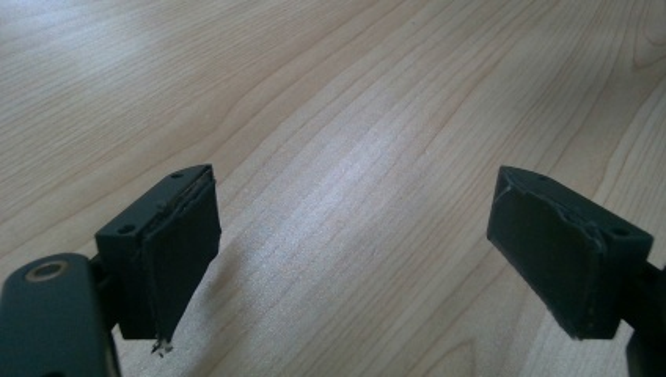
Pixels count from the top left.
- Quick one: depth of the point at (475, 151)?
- 14.7 cm
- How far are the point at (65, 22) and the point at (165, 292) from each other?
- 16.5 cm
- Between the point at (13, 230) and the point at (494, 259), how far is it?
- 16.8 cm
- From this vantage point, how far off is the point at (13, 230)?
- 11.4 cm
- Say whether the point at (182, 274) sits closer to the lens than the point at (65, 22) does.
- yes
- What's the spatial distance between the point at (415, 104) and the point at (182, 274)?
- 12.1 cm
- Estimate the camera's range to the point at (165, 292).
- 7.1 cm
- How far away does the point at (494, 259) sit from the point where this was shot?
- 12.4 cm
